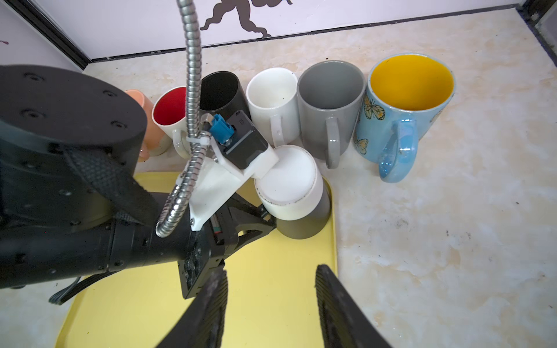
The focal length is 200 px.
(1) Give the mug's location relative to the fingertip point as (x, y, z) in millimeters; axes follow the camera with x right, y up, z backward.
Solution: (21, 35, -109)
